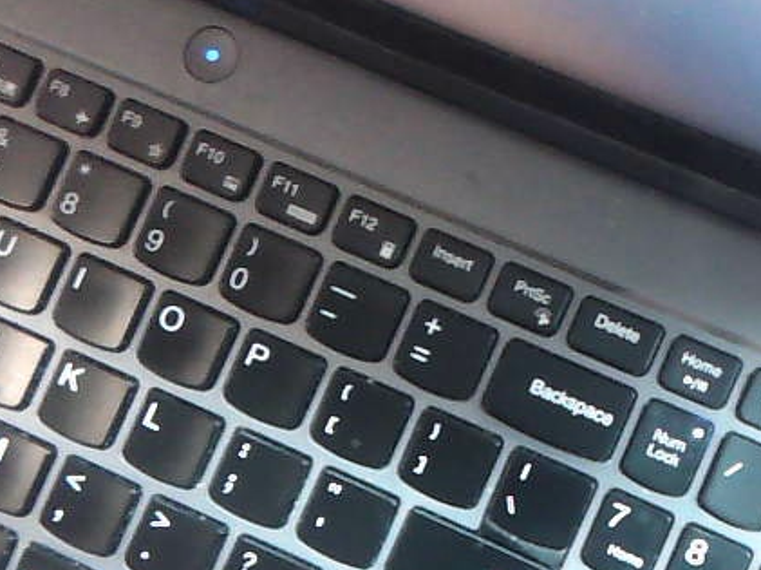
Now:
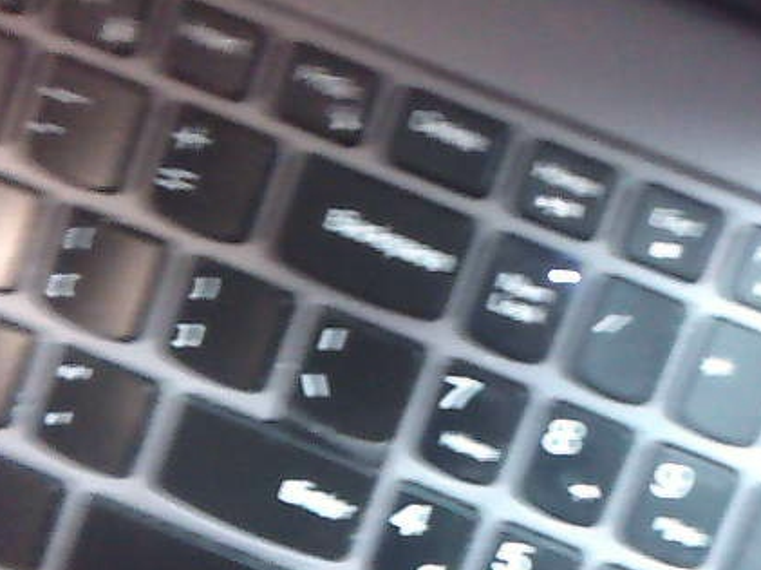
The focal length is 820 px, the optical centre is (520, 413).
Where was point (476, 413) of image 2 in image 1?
[633, 532]
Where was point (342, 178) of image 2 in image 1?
[543, 358]
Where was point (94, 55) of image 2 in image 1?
[371, 266]
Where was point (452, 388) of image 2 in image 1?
[617, 512]
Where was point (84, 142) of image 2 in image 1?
[357, 325]
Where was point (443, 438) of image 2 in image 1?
[609, 550]
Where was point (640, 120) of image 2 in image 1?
[759, 326]
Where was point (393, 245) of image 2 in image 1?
[578, 406]
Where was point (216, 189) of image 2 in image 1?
[450, 361]
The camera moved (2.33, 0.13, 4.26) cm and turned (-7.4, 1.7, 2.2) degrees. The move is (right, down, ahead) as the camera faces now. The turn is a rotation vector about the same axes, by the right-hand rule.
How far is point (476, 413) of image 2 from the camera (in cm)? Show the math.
In image 1: (633, 532)
Lens distortion: small
Corrected for the turn = (633, 532) rotated by (7.4, -1.7, -2.2) degrees = (610, 421)
Parallax in x = 610 - 476 = 134 px
Pixels from centre = 610 - 520 = 90 px
Depth = (focal length * move right - pixels from centre * move ahead) / parallax = (820 * 2.33 - 90 * 4.26) / 134 = (1910.6 - 383.4) / 134 = 1527.2 / 134 = 11.4 cm
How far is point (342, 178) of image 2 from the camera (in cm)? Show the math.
In image 1: (543, 358)
Lens distortion: small
Corrected for the turn = (543, 358) rotated by (7.4, -1.7, -2.2) degrees = (515, 250)
Parallax in x = 515 - 342 = 173 px
Pixels from centre = 515 - 520 = -5 px
Depth = (focal length * move right - pixels from centre * move ahead) / parallax = (820 * 2.33 - (-5) * 4.26) / 173 = (1910.6 - (-21.3)) / 173 = 1931.9 / 173 = 11.2 cm
